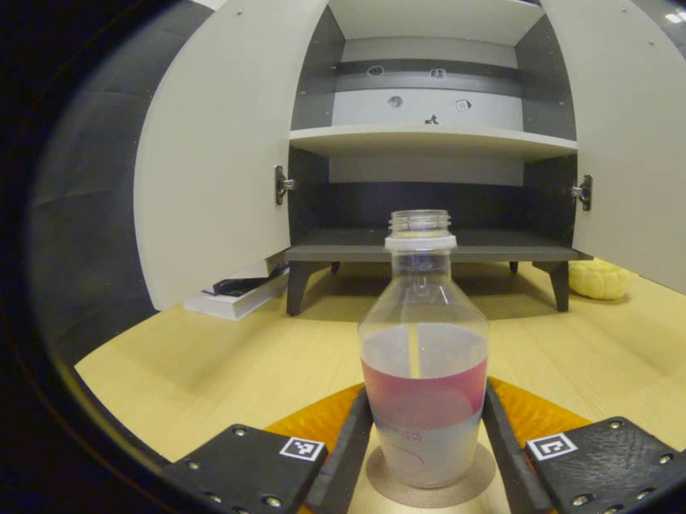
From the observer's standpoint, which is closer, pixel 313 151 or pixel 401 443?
pixel 401 443

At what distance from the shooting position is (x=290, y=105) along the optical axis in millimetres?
397

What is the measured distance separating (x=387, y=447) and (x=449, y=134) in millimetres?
414

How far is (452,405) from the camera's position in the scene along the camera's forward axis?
9.6 cm

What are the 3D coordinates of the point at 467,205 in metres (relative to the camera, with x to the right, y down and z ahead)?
(0.282, -0.137, 0.554)

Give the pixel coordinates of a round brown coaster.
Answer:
[469, 491]

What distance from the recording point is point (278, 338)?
16.88 inches

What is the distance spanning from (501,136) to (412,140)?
0.477ft

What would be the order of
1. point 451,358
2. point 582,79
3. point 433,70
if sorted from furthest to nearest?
point 433,70, point 582,79, point 451,358

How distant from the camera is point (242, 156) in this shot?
31.9cm

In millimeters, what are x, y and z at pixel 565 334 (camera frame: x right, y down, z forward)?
(347, 154, 302)

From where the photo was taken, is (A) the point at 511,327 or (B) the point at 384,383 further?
(A) the point at 511,327

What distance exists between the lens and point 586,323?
0.308 metres

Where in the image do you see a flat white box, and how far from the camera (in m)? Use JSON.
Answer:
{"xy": [235, 300], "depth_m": 0.497}

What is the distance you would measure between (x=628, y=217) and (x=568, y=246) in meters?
0.158

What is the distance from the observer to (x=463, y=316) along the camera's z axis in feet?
0.336

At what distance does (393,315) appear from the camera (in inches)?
4.31

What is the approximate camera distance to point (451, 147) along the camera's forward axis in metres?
0.414

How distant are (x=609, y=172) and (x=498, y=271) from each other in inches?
17.39

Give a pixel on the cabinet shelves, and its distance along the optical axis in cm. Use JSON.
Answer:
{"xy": [485, 238], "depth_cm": 43.1}
